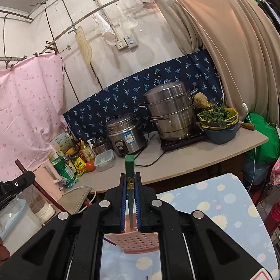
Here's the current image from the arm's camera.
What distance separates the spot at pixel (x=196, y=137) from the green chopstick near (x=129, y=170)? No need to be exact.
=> About 715 mm apart.
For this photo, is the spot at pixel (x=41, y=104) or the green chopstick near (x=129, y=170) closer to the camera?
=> The green chopstick near (x=129, y=170), by the look of it.
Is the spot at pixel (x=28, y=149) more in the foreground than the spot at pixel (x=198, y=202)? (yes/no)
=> No
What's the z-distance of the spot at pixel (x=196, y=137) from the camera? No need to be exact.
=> 731 mm or so.
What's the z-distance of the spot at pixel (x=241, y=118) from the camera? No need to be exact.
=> It's 842 mm away.
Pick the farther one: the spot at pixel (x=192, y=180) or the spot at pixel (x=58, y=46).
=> The spot at pixel (x=58, y=46) is more distant.
